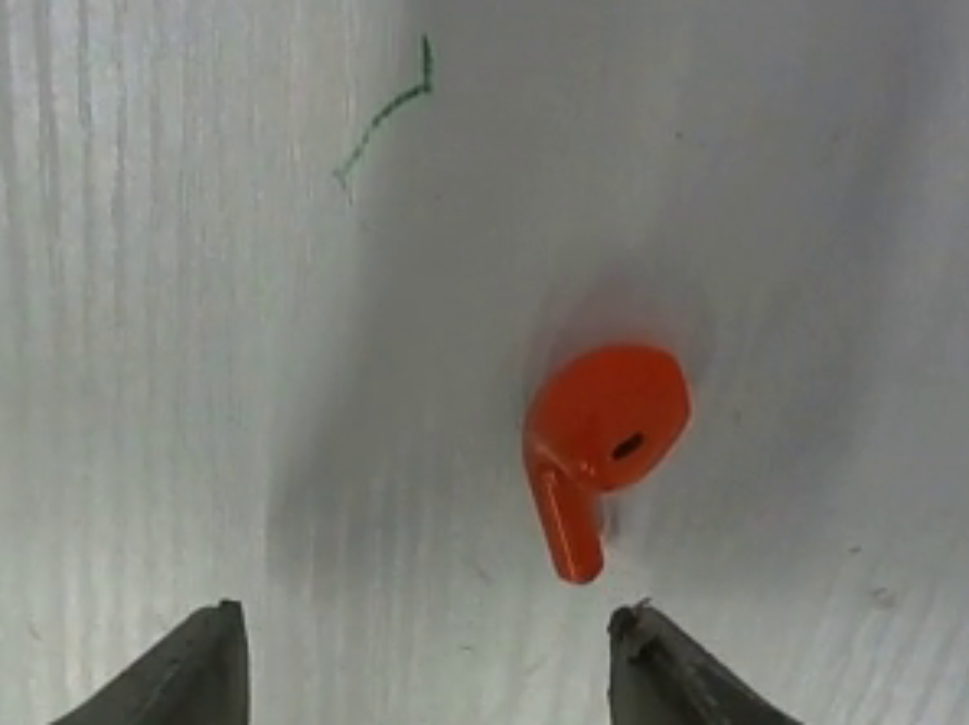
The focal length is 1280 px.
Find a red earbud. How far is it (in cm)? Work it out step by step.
Location: (608, 416)
Opposite edges: (528, 414), (638, 478)
Size in pixels = √((638 - 528)² + (478 - 414)²) = 127 px
Physical size ≈ 1.3 cm
Depth = focal length · physical size / size in pixels = 1280 · 1.3 / 127 = 13.1 cm
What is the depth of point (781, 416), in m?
0.140
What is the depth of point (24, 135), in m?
0.126
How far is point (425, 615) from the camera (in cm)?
16.2
